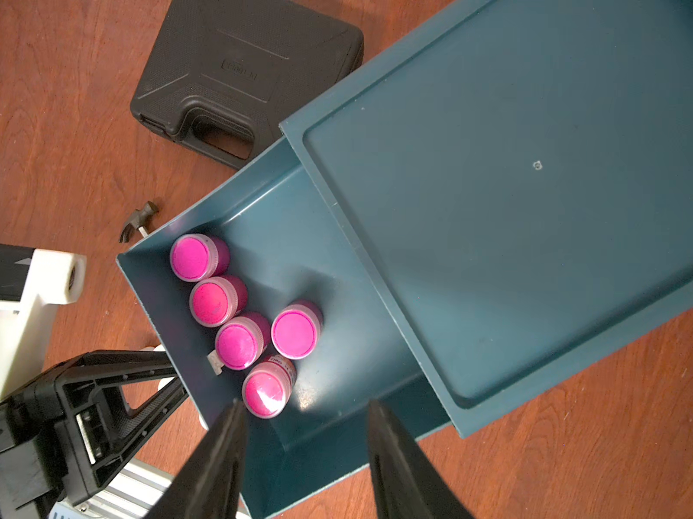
pixel 649,241 ↔ the drawer at 312,251 distance (cm) = 19.8
pixel 221,478 ↔ pixel 477,332 distance (cm) = 13.9
pixel 33,390 ↔ pixel 497,239 distance (cm) = 28.8
pixel 141,155 ↔ pixel 525,373 distance (cm) = 47.3
the drawer at 312,251 behind pixel 477,332 (depth) (cm) = 8.4
pixel 497,239 range from camera (cm) = 16.4
depth order pixel 141,155 vs pixel 525,373 - farther = pixel 141,155
